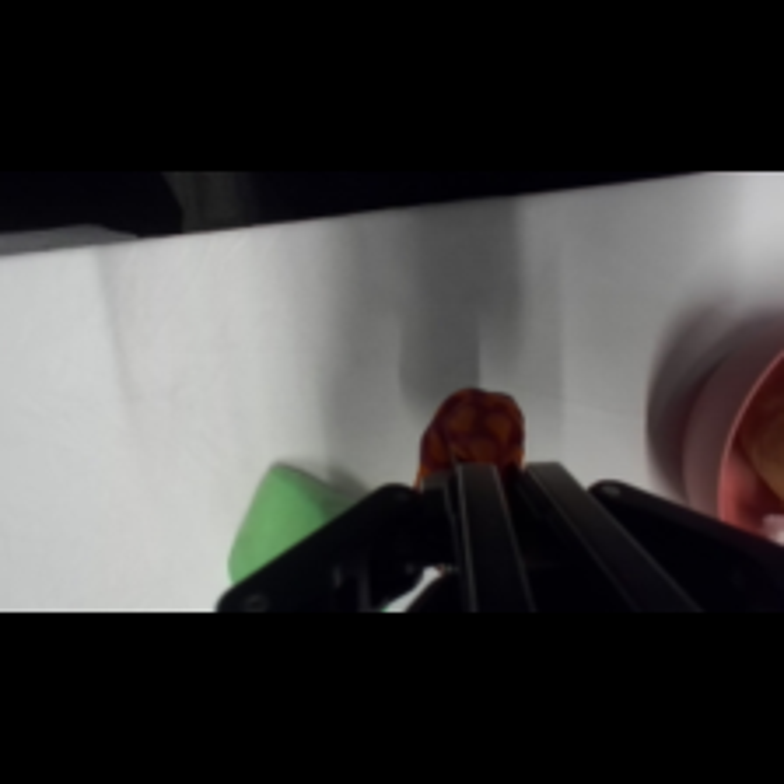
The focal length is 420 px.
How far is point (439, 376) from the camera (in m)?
0.244
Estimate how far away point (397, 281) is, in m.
0.236
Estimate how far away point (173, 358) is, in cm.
24.3
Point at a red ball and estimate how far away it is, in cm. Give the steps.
Location: (474, 432)
Endpoints: (420, 441), (523, 420)
Apparent size = √((523 − 420)² + (441 − 420)²) = 105 px
Actual size ≈ 3.7 cm
Depth = focal length × actual size ÷ apparent size = 420 × 3.7 ÷ 105 = 14.8 cm
